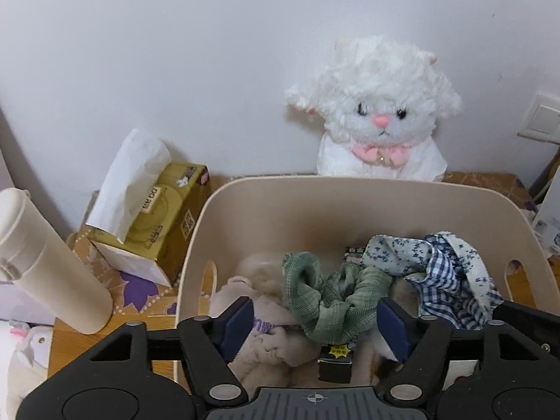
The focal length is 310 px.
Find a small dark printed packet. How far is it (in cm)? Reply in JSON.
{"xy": [336, 361], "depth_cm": 19.3}
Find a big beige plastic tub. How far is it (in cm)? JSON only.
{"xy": [399, 195], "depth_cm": 27.9}
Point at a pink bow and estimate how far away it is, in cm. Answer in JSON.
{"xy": [367, 153], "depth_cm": 28.6}
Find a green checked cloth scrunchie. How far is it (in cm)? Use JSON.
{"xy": [335, 294], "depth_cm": 22.9}
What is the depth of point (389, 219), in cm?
30.0
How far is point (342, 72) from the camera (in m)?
0.243
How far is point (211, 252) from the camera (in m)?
0.243
